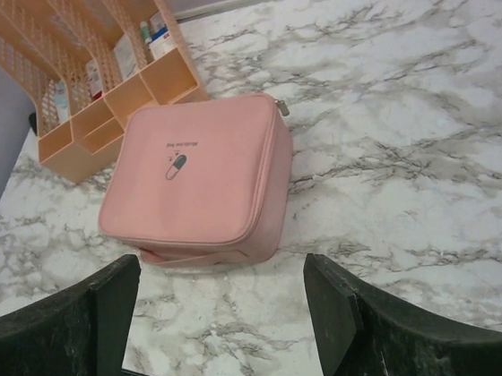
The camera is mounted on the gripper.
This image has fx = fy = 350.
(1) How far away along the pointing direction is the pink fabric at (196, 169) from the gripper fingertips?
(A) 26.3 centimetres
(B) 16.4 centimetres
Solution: (A)
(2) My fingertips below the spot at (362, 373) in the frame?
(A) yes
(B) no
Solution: (B)
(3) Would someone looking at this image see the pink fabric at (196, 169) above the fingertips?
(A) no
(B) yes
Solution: (B)
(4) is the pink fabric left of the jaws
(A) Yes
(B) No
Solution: (A)
